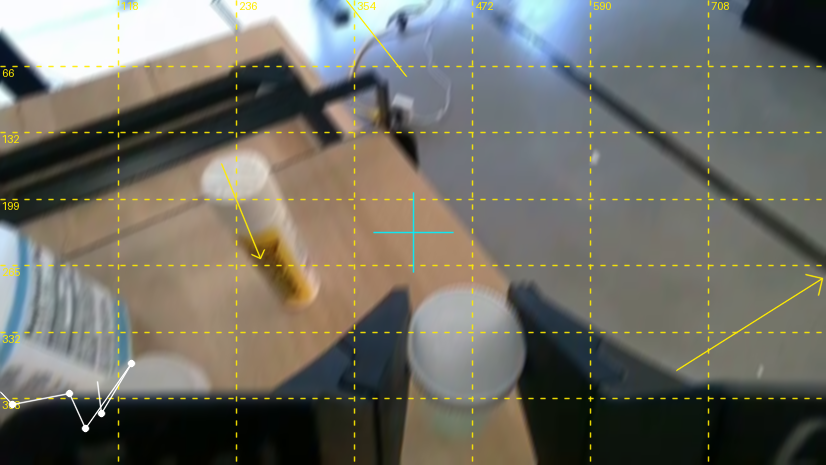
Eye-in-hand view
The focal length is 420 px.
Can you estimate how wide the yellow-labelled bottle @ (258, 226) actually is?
1.7 cm

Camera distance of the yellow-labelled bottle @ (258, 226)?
11.8 cm

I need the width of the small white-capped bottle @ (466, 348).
2.5 cm

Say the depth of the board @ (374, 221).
18.5 cm

